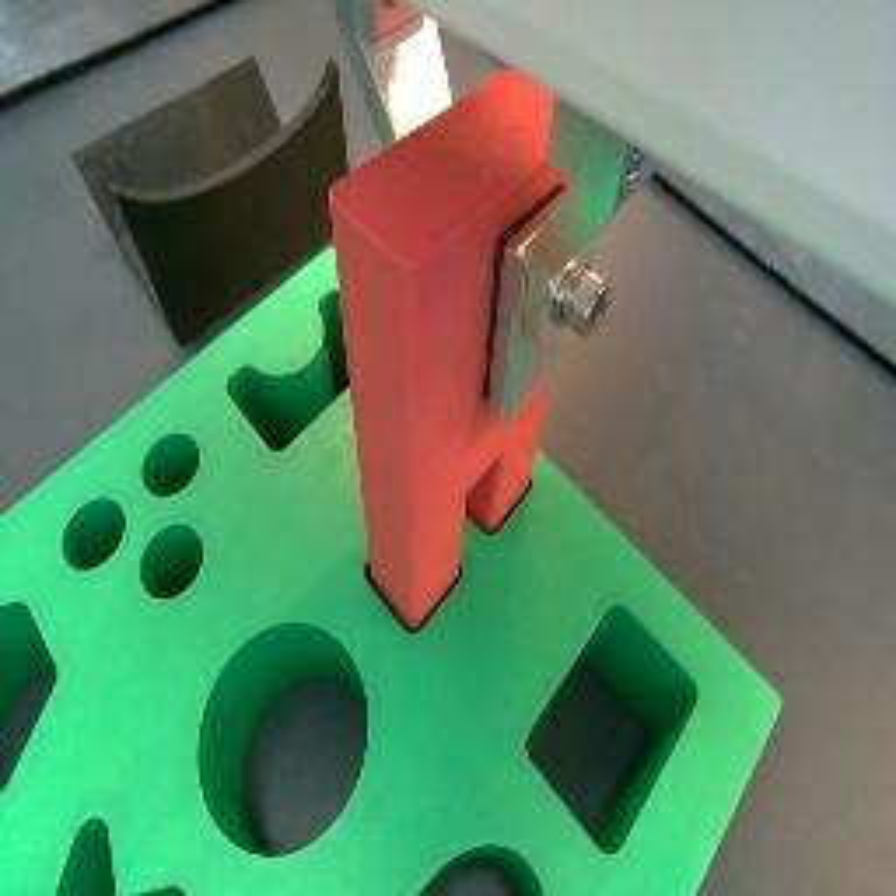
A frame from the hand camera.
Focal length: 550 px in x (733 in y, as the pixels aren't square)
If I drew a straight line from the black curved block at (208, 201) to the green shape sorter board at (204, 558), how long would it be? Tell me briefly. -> 14.3 centimetres or so.
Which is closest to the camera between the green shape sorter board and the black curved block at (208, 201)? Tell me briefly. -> Closer: the green shape sorter board
